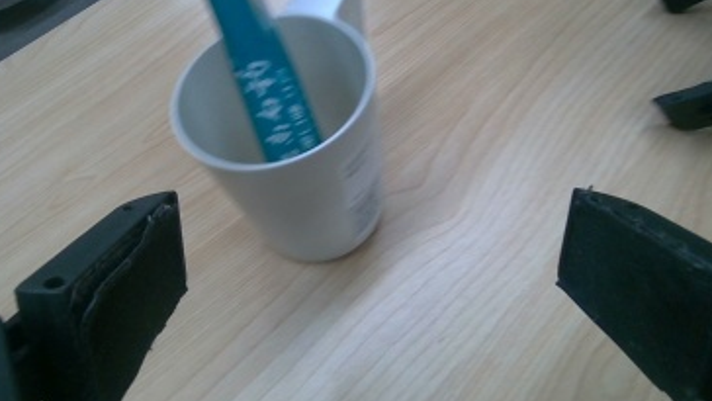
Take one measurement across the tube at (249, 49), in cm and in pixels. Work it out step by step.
Real size ≈ 1.9 cm
Endpoints: (227, 58), (278, 38)
Apparent size = √((278 − 227)² + (58 − 38)²) = 55 px
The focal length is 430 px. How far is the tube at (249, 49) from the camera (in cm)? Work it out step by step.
Depth = focal length × real size ÷ apparent size = 430 × 1.9 ÷ 55 = 14.9 cm
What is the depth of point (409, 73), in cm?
27.7
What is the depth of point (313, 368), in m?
0.20
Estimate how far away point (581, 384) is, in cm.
17.4
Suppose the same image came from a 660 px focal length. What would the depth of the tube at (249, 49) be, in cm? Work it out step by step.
Depth = focal length × real size ÷ apparent size = 660 × 1.9 ÷ 55 = 22.8 cm
